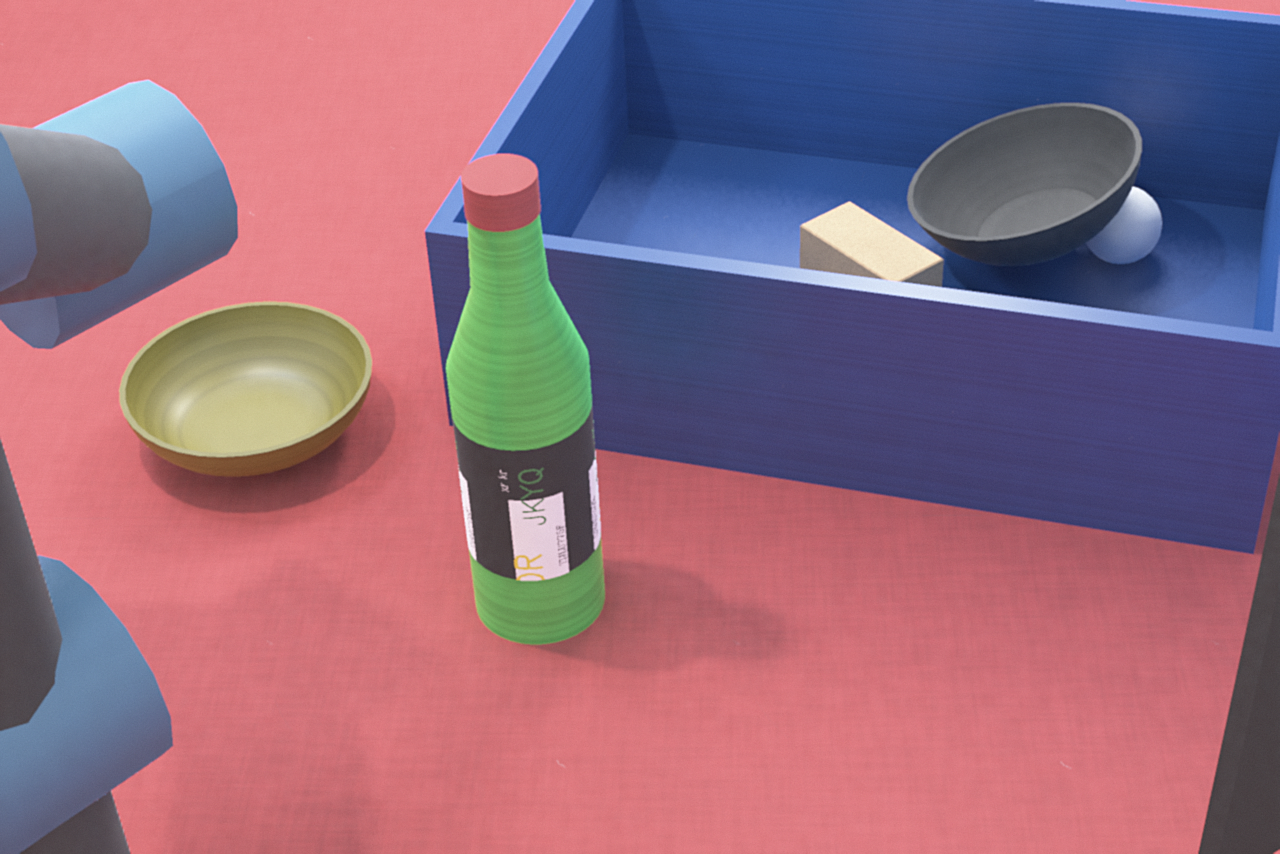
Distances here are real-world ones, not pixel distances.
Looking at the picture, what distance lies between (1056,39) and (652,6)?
0.234 metres

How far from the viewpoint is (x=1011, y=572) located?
0.939 metres

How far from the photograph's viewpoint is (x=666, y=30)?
3.913ft

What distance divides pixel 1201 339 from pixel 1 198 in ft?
1.788

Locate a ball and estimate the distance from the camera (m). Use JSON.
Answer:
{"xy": [1129, 231], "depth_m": 1.091}

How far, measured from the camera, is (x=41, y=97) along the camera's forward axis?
1.315m

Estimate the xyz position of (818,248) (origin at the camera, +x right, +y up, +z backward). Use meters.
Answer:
(0.095, 0.095, -1.074)

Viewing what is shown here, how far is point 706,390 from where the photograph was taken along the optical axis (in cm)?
97.4

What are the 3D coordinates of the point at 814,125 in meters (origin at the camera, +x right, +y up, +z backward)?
(0.104, 0.180, -1.205)

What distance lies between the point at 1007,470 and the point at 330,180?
0.482 metres

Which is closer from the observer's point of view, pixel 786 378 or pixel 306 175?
pixel 786 378

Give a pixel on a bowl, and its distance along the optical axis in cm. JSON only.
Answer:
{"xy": [1027, 183], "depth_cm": 113.2}

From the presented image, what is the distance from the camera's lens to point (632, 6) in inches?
46.81

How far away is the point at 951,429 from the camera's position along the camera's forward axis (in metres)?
0.947

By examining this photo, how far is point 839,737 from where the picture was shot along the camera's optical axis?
86.5cm

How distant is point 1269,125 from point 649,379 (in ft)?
1.310

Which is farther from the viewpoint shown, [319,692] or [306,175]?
[306,175]

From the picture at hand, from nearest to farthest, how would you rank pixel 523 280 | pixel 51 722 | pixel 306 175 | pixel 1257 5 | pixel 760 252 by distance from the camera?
pixel 51 722 → pixel 523 280 → pixel 760 252 → pixel 306 175 → pixel 1257 5

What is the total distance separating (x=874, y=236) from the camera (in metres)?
1.068
